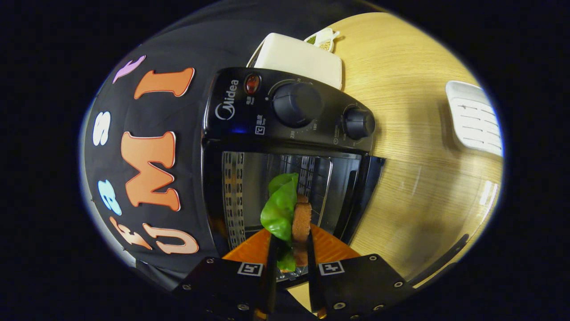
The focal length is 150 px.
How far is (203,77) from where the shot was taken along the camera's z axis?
1.327 ft

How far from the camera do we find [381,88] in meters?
0.156

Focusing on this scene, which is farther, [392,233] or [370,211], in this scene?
[370,211]

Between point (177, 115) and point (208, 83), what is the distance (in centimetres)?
18.9

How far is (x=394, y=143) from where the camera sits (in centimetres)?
15.2

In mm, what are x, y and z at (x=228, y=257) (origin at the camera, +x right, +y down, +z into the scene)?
(-41, 71, 74)

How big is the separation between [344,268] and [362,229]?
0.162m

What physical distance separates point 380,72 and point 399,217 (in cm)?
24.5

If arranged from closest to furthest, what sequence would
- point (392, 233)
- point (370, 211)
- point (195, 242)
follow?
point (392, 233), point (370, 211), point (195, 242)

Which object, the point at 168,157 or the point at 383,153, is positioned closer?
the point at 383,153

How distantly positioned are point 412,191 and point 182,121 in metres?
0.662

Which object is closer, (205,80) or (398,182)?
(398,182)

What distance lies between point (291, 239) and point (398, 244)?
153mm

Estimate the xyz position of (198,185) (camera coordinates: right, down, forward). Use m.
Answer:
(-0.361, 0.086, 0.498)

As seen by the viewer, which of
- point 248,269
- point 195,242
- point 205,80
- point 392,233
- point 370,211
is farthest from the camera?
point 195,242

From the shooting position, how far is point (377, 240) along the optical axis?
0.156 meters

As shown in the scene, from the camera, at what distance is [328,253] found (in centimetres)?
8.1

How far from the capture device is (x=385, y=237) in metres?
0.146

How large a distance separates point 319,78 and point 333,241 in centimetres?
24.1

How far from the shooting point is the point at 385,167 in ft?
0.542

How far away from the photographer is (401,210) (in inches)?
5.35

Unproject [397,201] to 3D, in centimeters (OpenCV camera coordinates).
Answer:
(13.9, 5.1, 14.3)

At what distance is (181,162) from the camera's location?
0.448 m
